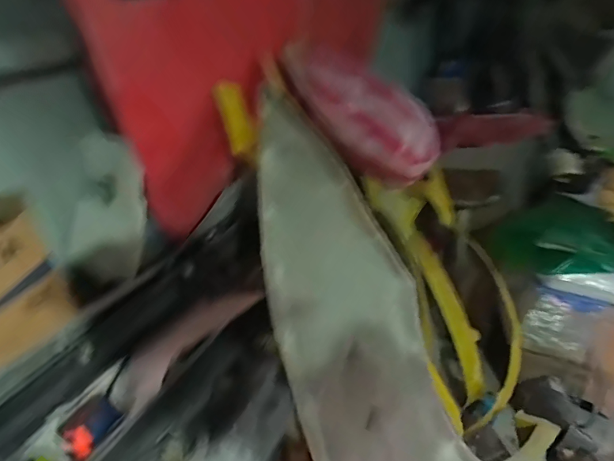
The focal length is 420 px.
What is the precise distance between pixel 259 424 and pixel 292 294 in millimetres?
231

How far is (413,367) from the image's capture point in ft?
2.98

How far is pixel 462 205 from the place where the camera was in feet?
5.14

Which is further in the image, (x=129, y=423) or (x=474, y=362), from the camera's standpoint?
(x=474, y=362)

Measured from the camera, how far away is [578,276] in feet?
4.48

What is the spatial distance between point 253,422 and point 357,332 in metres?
0.26

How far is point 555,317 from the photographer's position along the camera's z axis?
139.6cm

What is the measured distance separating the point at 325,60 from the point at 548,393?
4.473ft

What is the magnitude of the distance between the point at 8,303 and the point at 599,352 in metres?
1.70

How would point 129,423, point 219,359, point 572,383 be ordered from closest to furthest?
point 129,423 < point 219,359 < point 572,383

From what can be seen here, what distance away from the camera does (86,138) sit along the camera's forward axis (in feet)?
3.23

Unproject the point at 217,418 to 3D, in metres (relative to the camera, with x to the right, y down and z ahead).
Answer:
(-0.174, 0.366, 0.826)

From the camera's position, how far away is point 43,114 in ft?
2.94

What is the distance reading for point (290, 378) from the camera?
80.6cm

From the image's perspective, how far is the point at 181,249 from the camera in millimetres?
910

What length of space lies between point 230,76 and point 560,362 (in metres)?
1.48

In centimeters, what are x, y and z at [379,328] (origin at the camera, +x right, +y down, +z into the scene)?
(14.8, 19.9, 86.5)

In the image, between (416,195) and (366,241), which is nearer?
(366,241)

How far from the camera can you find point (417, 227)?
1.61 meters

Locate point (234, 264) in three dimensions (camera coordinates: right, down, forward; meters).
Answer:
(-0.166, 0.079, 0.977)

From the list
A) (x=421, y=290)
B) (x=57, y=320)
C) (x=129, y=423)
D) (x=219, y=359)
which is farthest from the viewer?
(x=421, y=290)

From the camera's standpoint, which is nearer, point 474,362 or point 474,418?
point 474,362

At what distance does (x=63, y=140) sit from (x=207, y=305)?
48.3 centimetres
